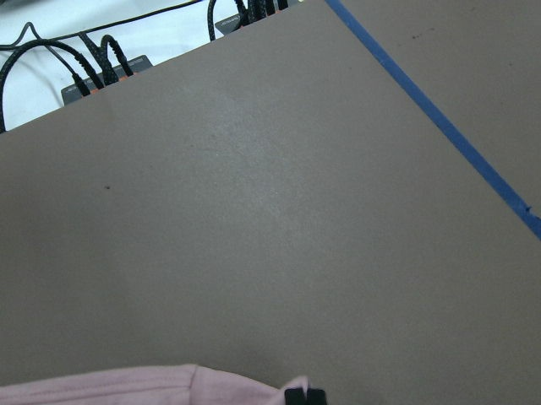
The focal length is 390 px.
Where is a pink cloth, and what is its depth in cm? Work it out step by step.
Location: (127, 387)
Edges: (8, 384), (310, 384)
Size in the image = 310 - 8 = 302 px
Physical size ≈ 15.7 cm
Depth = focal length · physical size / size in the image = 390 · 15.7 / 302 = 20.3 cm
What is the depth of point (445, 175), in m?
0.250
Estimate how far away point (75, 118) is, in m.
0.275
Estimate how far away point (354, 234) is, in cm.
23.4
